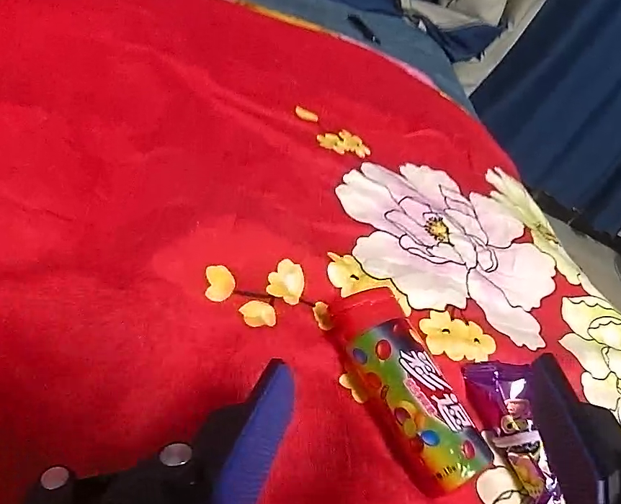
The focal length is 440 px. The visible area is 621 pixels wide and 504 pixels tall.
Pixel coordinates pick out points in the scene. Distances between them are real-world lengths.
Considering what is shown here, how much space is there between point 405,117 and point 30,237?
1.069ft

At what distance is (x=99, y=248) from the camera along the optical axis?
0.165m

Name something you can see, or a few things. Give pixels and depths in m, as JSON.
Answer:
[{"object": "red candy tube", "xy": [414, 402], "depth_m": 0.165}, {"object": "red flowered blanket", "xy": [45, 250], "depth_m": 0.153}, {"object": "crumpled purple wrapper", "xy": [515, 437], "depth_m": 0.181}]

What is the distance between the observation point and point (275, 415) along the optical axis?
0.107 m

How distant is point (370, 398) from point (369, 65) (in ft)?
1.192

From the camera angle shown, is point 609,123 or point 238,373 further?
point 609,123

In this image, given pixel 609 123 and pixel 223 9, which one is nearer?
pixel 223 9

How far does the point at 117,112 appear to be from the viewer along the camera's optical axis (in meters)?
0.227

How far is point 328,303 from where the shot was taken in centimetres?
20.5

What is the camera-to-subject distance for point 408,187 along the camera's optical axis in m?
0.315

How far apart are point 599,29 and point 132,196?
1.774m

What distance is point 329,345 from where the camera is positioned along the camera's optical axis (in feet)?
0.617

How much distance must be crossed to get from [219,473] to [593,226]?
2331 mm

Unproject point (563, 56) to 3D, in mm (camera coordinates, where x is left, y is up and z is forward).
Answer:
(-925, 767, 1372)

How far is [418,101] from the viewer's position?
0.418 metres

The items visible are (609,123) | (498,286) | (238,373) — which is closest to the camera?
(238,373)

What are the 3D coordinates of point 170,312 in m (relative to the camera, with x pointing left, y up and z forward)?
(0.053, -0.022, 0.160)

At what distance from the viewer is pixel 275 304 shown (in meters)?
0.188
